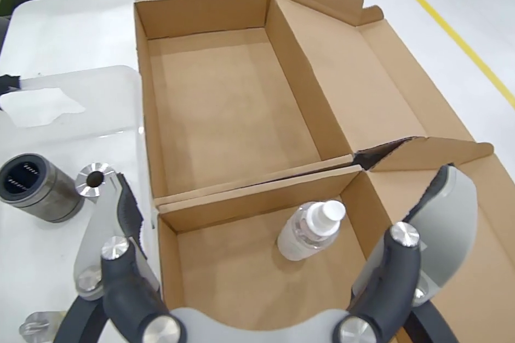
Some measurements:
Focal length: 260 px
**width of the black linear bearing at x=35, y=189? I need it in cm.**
Approximately 5.4cm.

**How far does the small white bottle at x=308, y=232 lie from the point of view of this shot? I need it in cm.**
I'd estimate 20.5cm.

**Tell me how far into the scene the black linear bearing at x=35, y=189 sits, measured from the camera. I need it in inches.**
9.2in, roughly.

